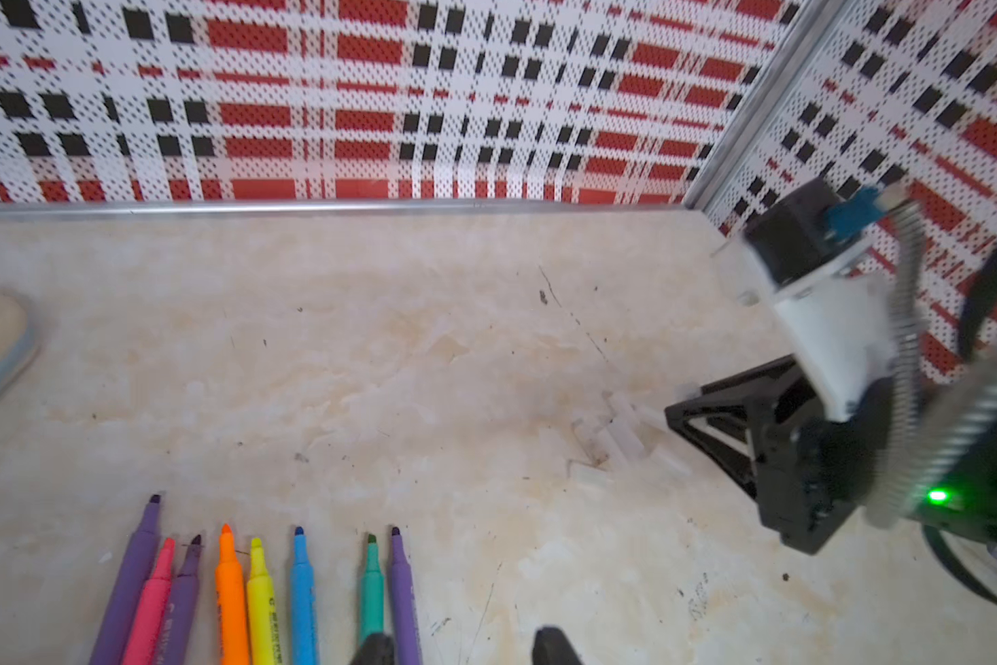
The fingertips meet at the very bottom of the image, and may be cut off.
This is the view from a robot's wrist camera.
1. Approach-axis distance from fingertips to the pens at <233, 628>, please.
11.8 centimeters
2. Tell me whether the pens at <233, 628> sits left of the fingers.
yes
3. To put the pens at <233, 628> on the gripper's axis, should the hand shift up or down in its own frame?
down
